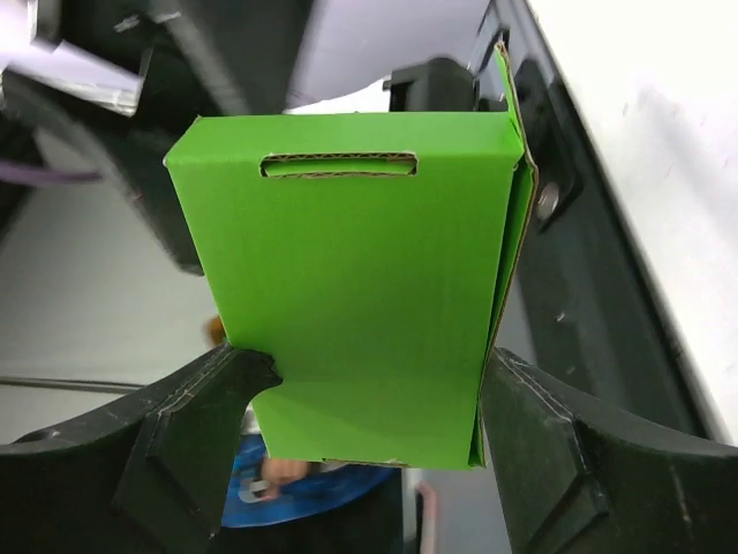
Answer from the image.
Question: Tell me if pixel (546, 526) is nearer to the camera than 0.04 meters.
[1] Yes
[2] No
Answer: 2

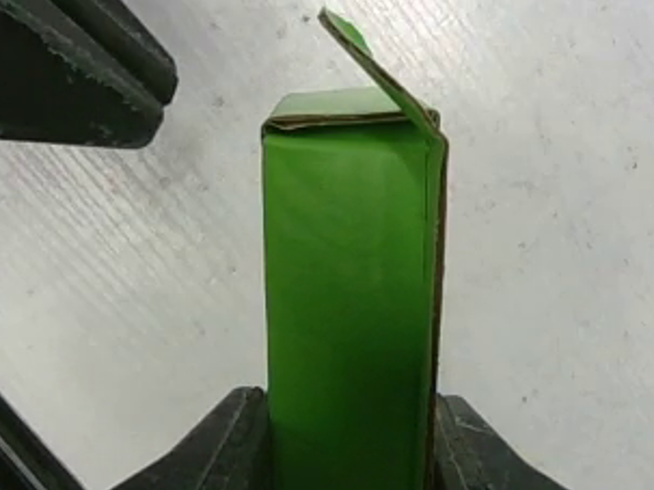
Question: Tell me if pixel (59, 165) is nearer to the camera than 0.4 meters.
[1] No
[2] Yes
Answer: 2

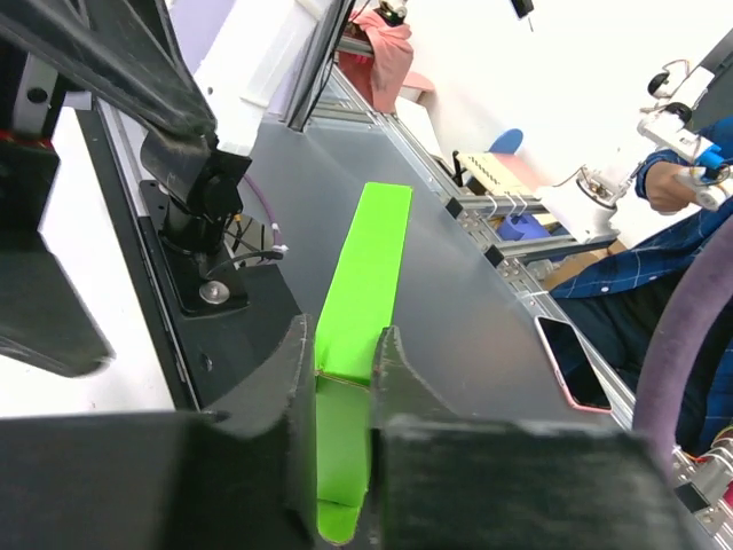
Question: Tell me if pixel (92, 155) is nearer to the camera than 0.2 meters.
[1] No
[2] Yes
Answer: 1

